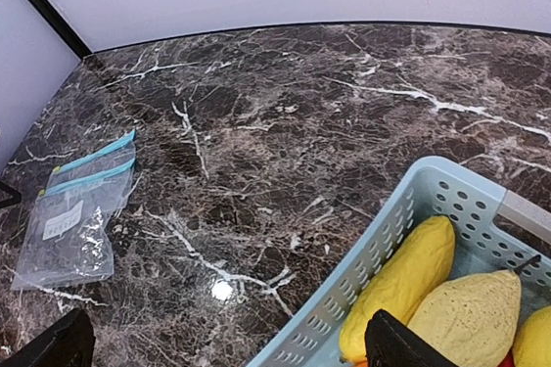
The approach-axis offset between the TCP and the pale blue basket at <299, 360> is 6.9 centimetres.
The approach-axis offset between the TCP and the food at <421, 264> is 8.2 centimetres.
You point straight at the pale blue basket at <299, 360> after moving 5.2 centimetres to the right and 13.6 centimetres down.
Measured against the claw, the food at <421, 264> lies right.
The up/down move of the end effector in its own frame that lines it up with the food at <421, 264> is 5.6 centimetres down.
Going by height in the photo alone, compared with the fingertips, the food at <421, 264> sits higher.
